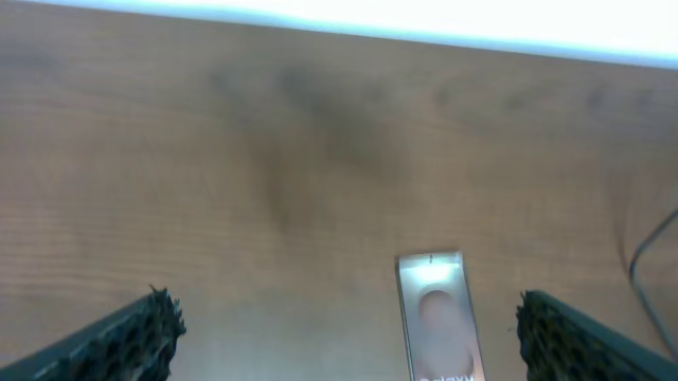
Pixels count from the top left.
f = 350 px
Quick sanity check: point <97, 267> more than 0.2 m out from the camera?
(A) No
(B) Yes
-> B
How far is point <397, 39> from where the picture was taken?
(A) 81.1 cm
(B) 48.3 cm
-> B
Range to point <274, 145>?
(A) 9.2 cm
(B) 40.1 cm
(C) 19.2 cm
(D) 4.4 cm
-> B
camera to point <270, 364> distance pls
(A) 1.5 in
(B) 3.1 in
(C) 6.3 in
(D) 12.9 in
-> D
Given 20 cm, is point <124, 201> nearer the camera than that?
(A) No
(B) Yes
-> A
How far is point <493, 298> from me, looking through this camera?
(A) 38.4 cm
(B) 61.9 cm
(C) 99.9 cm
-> A
